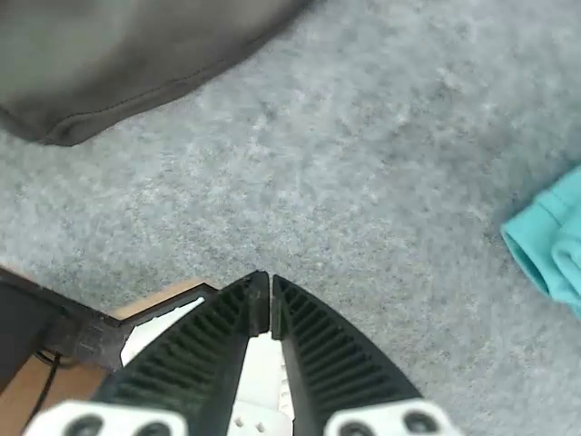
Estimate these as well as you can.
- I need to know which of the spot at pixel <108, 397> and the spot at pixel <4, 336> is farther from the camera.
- The spot at pixel <4, 336>
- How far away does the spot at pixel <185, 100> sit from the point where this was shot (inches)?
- 7.1 inches
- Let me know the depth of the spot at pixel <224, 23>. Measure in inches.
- 6.6 inches
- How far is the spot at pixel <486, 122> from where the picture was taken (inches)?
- 7.2 inches
